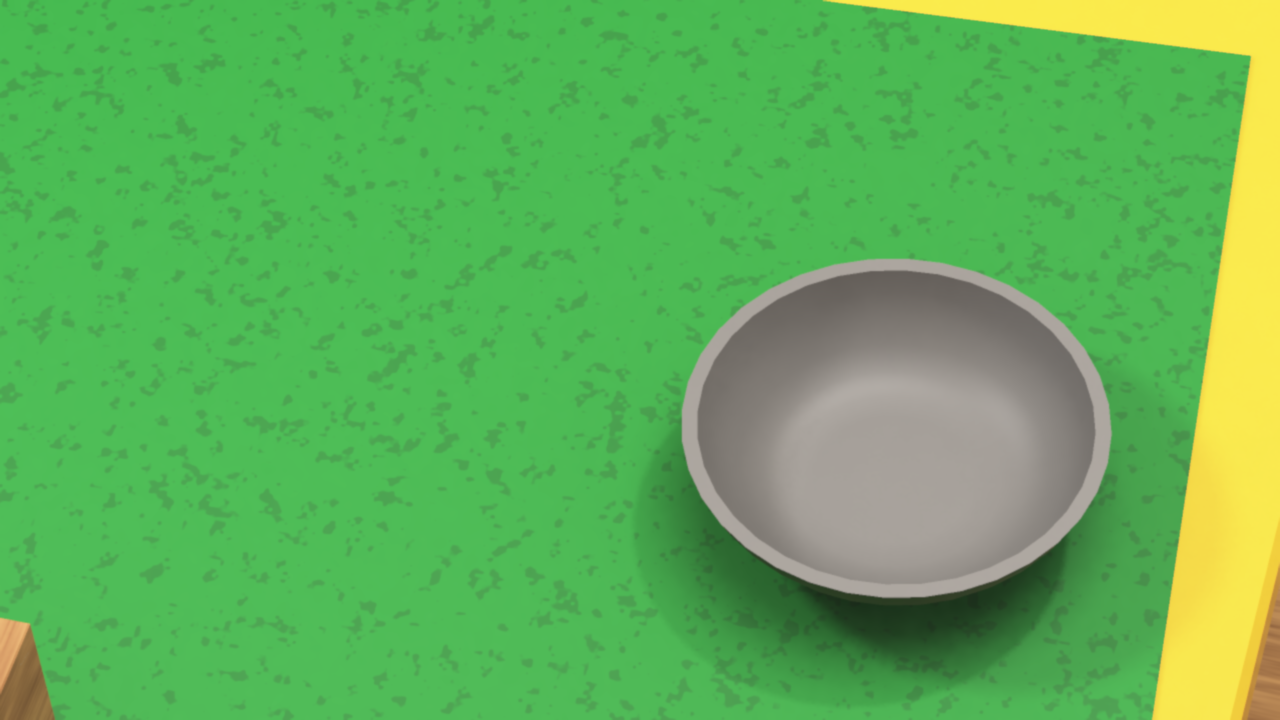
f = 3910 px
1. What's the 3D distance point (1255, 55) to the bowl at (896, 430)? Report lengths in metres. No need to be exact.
Approx. 0.13 m
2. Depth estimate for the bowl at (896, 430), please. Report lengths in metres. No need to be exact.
Approx. 0.77 m
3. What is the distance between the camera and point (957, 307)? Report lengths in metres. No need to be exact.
Approx. 0.77 m
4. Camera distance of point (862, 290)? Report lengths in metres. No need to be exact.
Approx. 0.77 m
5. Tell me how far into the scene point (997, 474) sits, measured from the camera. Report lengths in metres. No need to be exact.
Approx. 0.76 m
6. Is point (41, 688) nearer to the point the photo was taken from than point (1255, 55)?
Yes
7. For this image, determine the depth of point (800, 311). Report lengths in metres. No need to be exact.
Approx. 0.77 m
